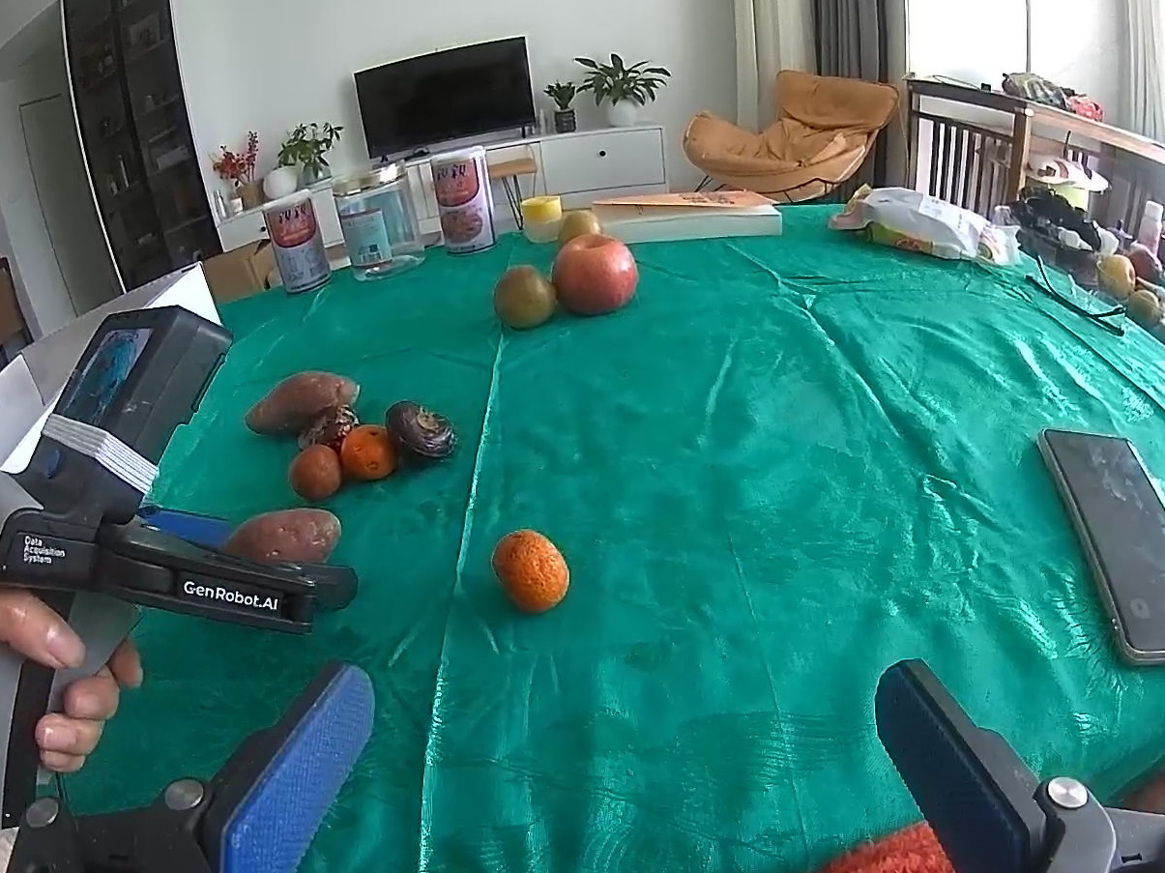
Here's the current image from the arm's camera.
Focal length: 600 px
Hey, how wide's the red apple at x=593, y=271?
roughly 0.065 m
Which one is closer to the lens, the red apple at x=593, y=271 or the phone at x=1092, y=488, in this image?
the phone
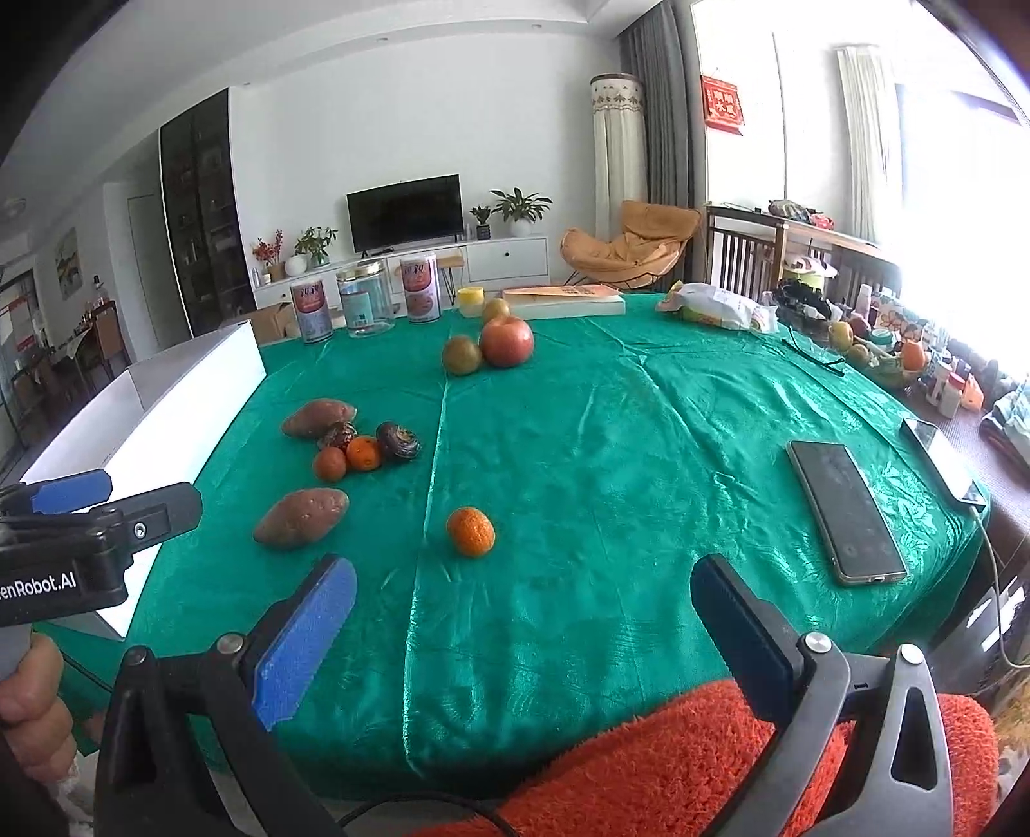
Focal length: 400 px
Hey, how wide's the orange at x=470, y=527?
roughly 0.027 m
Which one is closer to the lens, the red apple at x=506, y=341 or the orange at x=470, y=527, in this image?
the orange
